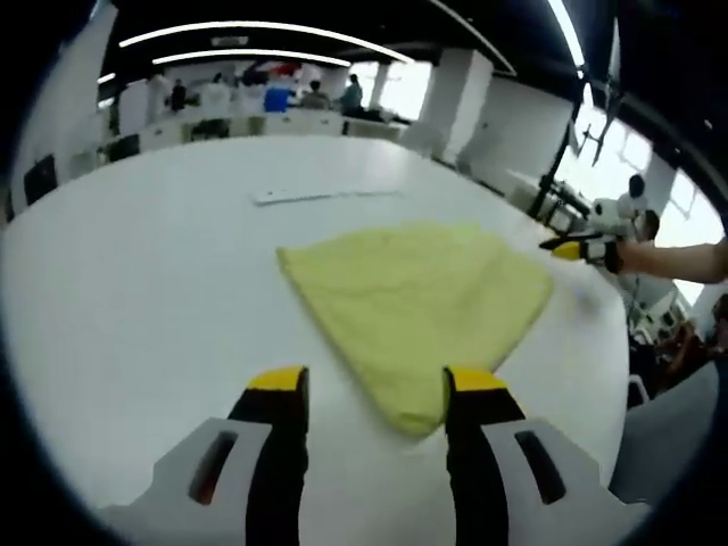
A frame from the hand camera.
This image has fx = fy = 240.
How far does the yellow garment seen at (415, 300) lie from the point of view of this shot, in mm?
223
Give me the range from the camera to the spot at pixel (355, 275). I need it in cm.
22.9
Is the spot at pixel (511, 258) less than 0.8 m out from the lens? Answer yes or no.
yes
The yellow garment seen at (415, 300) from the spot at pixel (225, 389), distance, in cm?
17.7
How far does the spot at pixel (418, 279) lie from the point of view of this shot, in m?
0.250
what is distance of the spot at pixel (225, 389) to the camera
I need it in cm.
12.1
